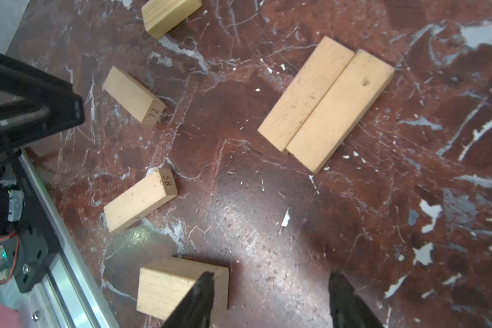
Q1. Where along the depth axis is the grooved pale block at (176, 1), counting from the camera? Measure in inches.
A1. 7.8 in

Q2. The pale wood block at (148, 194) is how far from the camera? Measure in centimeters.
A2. 18.5 cm

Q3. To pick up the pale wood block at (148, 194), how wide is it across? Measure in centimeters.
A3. 2.7 cm

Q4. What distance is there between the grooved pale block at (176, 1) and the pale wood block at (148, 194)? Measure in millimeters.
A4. 168 mm

